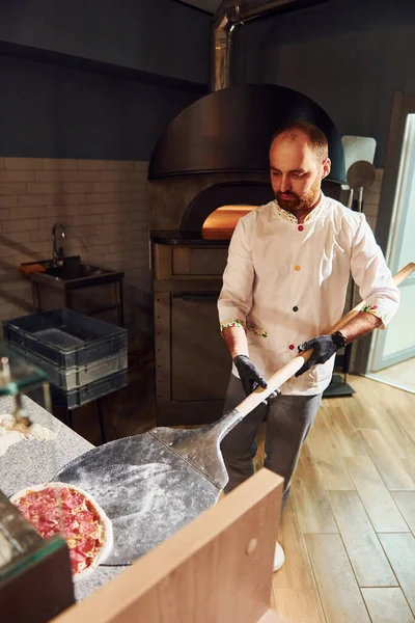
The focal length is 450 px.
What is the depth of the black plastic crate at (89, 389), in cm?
201.4
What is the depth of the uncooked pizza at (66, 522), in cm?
91.7
